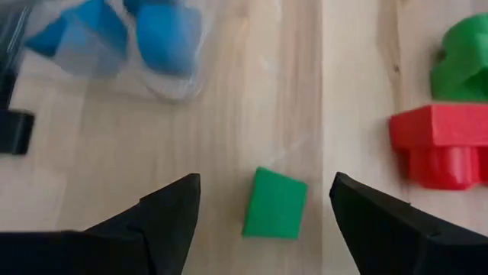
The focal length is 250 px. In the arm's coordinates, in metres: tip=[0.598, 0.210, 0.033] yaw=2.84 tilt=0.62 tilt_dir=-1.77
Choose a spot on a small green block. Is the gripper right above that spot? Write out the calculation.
Small green block: pixel (274, 205)
Going straight down, the gripper lands at: (267, 183)
Error right in the image ≈ 0.003 m
Error up in the image ≈ -0.011 m
Image right, in the arm's axes = (cos(yaw), sin(yaw)) = (cos(2.84), sin(2.84)) = (-0.955, 0.297)
Image up, in the arm's axes = (-sin(yaw), cos(yaw)) = (-0.297, -0.955)
Move = error right · image right + error up · image up = 0.003 · (-0.955, 0.297) + (-0.011) · (-0.297, -0.955) = (0.000, 0.011) m
New position = tip + move = (0.598, 0.210) + (0.000, 0.011) = (0.598, 0.221) m
Distance to move = √(0.000² + 0.011²) = 0.011 m
Lined up (within 0.02 m)? 0.011 < 0.02, so yes
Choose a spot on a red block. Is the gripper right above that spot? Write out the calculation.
Red block: pixel (442, 145)
Going straight down, the gripper lands at: (267, 183)
Error right in the image ≈ 0.074 m
Error up in the image ≈ 0.015 m
Image right, in the arm's axes = (cos(yaw), sin(yaw)) = (cos(2.84), sin(2.84)) = (-0.955, 0.297)
Image up, in the arm's axes = (-sin(yaw), cos(yaw)) = (-0.297, -0.955)
Move = error right · image right + error up · image up = 0.074 · (-0.955, 0.297) + 0.015 · (-0.297, -0.955) = (-0.075, 0.008) m
New position = tip + move = (0.598, 0.210) + (-0.075, 0.008) = (0.523, 0.218) m
Distance to move = √((-0.075)² + 0.008²) = 0.075 m
Lined up (within 0.02 m)? 0.075 ≥ 0.02, so no
